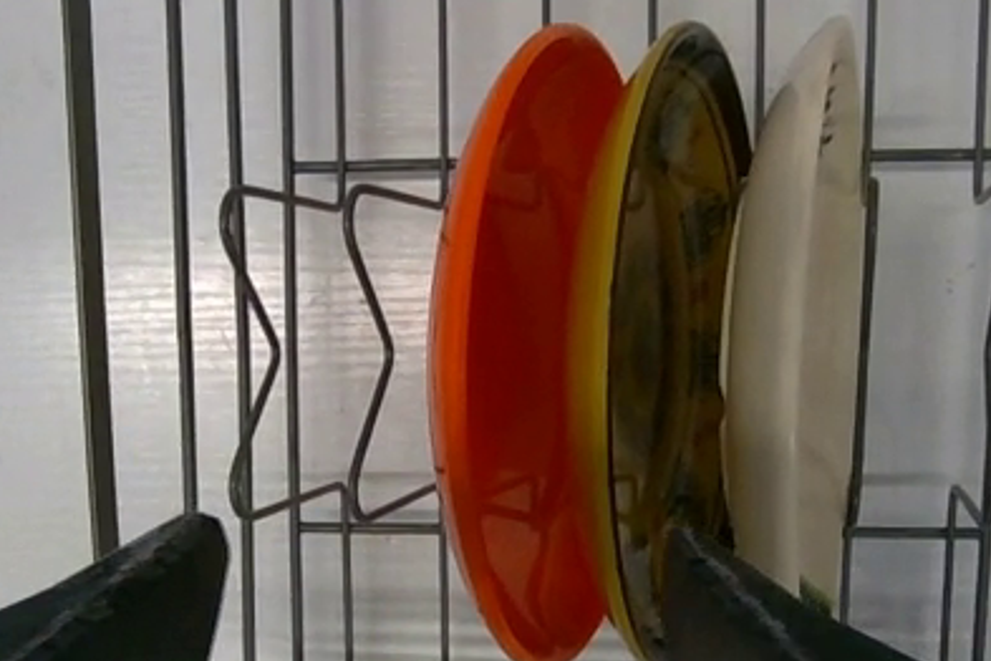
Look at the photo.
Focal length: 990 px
Tell me if the fingertips are on the left or right side of the rack at (339, 193) as seen in the image.
Right.

So, are my fingers currently left of the orange plate at (513, 223)?
Yep.

Does a forward move of 10 cm leave the gripper's fingertips short of the orange plate at (513, 223)?
Nope.

depth check: moving the orange plate at (513, 223) to the rack at (339, 193), does it go closer to the camera or farther from it?
Farther.

